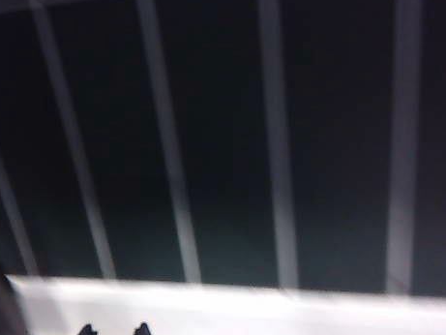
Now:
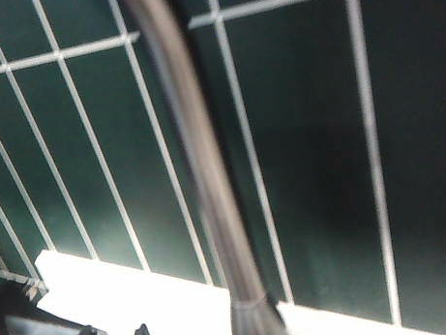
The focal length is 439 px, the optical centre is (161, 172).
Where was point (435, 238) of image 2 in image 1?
[123, 203]
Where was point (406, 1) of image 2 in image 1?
[80, 24]
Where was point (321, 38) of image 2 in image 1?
[31, 46]
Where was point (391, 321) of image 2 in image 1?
[106, 279]
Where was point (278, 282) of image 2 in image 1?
[21, 258]
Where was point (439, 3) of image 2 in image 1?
[99, 28]
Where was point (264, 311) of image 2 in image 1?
out of view
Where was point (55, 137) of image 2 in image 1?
out of view
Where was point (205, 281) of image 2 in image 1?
out of view
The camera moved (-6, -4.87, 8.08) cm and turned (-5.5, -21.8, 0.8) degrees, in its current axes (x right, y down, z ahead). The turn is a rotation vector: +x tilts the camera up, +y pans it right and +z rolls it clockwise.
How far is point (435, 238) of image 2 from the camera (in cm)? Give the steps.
In image 1: (123, 203)
Lens distortion: small
Corrected for the turn = (123, 203) rotated by (5.5, 21.8, -0.8) degrees = (294, 160)
Shift in x = 294 − 435 = -141 px
Pixels from centre = 294 − 161 = 133 px
Depth = (focal length × move right − pixels from centre × move ahead) ÷ shift = (439 × (-6) − 133 × 8.08) ÷ (-141) = (-2634 − 1074.64) ÷ (-141) = -3708.64 ÷ (-141) = 26.3 cm
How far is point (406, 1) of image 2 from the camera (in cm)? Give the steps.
In image 1: (80, 24)
Lens distortion: small
Corrected for the turn = (80, 24) rotated by (5.5, 21.8, -0.8) degrees = (247, -25)
Shift in x = 247 − 406 = -159 px
Pixels from centre = 247 − 161 = 86 px
Depth = (focal length × move right − pixels from centre × move ahead) ÷ shift = (439 × (-6) − 86 × 8.08) ÷ (-159) = (-2634 − 694.88) ÷ (-159) = -3328.88 ÷ (-159) = 20.9 cm
